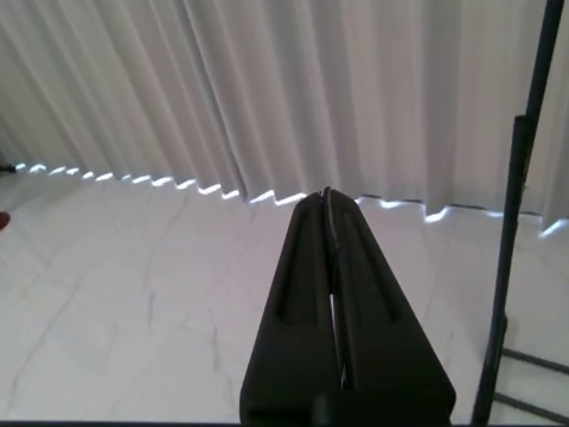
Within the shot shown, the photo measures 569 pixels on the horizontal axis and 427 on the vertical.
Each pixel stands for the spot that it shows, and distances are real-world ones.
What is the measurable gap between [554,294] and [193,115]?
63.39 inches

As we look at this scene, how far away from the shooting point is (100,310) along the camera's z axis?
5.365 ft

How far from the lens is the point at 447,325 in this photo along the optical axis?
1213 millimetres

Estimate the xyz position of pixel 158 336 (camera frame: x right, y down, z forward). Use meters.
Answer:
(-0.472, 0.463, 1.450)

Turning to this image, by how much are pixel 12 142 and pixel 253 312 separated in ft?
8.84

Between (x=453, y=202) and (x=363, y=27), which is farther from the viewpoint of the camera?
(x=453, y=202)

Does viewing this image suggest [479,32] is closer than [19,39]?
Yes

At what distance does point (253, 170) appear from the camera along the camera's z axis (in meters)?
1.93

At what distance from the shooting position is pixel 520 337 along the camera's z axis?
112.1 centimetres

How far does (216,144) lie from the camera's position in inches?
75.49

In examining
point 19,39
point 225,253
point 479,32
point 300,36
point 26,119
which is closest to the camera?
point 479,32

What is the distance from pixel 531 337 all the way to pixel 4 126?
3.48 meters

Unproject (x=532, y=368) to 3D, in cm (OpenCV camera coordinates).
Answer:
(68.8, 42.8, 104.1)

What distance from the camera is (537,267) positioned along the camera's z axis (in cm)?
129.8

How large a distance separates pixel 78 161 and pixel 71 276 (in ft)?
3.83

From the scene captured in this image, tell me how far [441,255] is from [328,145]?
0.65 m

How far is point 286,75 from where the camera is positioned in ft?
4.95

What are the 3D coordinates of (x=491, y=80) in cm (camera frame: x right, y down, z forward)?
(69.6, -44.8, 127.4)

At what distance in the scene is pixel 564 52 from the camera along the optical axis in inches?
43.97

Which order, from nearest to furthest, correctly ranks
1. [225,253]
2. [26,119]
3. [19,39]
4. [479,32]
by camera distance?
[479,32] → [225,253] → [19,39] → [26,119]

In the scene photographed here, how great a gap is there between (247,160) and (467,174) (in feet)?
3.25

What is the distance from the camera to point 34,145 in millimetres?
2859

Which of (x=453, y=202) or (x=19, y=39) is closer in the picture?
(x=453, y=202)
